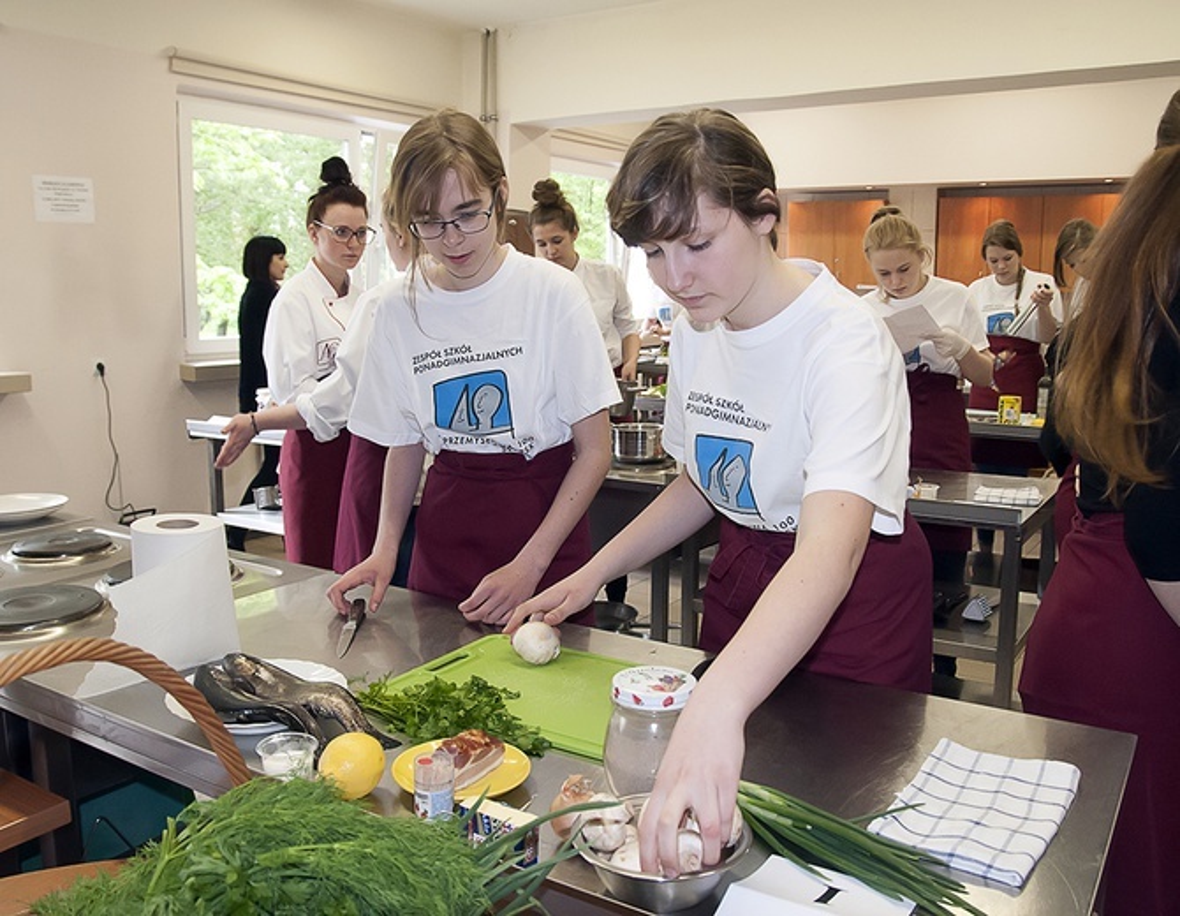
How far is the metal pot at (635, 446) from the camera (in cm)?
349.6
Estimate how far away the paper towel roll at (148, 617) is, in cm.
142.9
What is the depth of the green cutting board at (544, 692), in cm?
142.2
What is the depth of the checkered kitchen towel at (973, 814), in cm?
106.6
